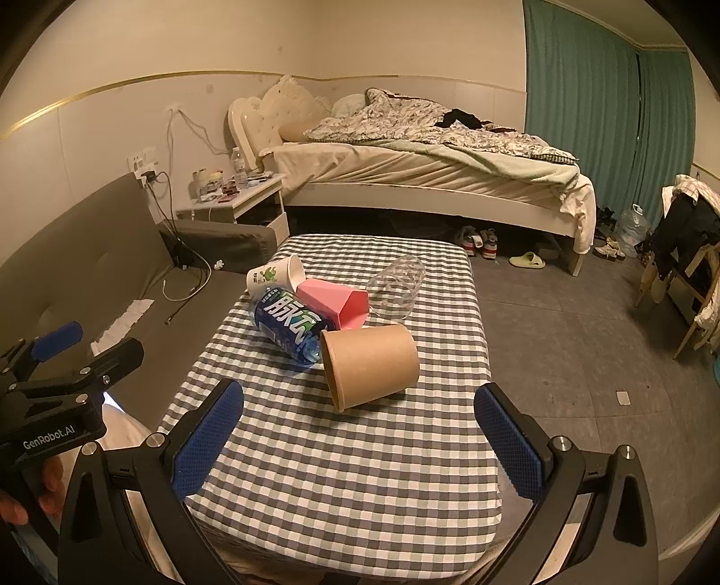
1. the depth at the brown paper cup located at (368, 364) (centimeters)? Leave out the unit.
25.7
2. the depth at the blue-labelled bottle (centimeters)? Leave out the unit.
32.5
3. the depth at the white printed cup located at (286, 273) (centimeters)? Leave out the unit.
39.8
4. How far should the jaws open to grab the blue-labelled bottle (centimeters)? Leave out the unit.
5.9
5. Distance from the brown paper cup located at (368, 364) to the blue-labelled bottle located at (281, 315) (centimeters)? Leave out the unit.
13.0
